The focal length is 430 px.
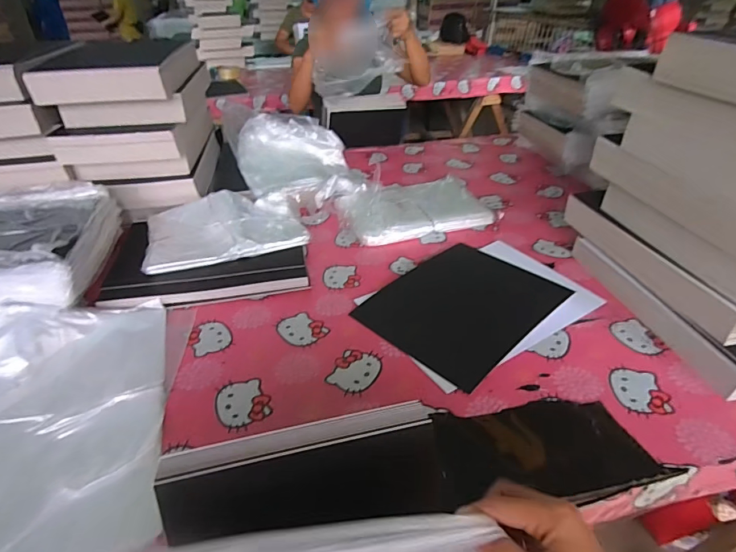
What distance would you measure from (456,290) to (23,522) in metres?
0.70

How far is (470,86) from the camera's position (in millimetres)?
2633

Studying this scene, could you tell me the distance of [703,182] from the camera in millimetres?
669

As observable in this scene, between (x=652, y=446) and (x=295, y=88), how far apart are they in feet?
4.86

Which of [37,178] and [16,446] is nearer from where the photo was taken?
[16,446]

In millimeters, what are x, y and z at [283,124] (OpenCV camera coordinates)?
(-258, -458, 1286)

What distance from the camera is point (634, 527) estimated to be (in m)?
1.31

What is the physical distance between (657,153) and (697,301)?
247 millimetres

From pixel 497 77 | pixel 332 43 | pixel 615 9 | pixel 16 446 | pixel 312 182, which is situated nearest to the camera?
pixel 16 446

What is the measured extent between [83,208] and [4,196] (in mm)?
208

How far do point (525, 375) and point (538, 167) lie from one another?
889 millimetres

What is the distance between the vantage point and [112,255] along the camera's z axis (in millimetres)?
860

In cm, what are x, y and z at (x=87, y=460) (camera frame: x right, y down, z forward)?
(-35.3, 23.1, 51.9)

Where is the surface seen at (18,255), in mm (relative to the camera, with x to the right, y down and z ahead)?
(-571, -34, 669)

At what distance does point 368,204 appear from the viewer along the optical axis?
103.1 cm

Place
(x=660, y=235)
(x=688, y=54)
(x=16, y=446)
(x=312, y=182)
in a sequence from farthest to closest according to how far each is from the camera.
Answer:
(x=312, y=182) → (x=660, y=235) → (x=688, y=54) → (x=16, y=446)

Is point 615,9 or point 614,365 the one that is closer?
point 614,365

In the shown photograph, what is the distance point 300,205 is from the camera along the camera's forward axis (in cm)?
104.3

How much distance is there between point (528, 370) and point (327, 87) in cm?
108.4

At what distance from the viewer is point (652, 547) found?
50.06 inches

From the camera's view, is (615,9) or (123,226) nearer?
(123,226)

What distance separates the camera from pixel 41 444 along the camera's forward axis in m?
0.53

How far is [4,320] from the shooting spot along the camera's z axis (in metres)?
0.64
